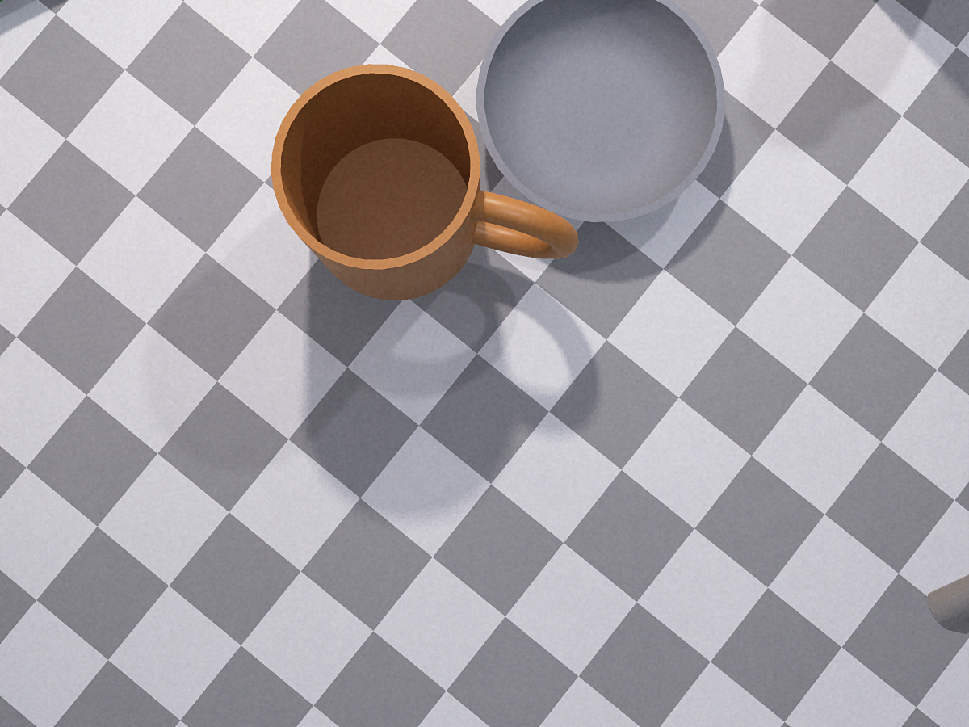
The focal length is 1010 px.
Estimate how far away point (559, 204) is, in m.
0.377
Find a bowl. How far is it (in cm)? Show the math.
Location: (600, 105)
Edges: (476, 111), (724, 111)
Size in pixels = 724 − 476 = 248 px
Actual size ≈ 9.2 cm
Depth = focal length × actual size ÷ size in pixels = 1010 × 9.2 ÷ 248 = 37.5 cm
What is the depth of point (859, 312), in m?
0.394
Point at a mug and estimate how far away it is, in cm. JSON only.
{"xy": [396, 185], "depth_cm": 39.3}
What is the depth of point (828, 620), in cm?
38.6
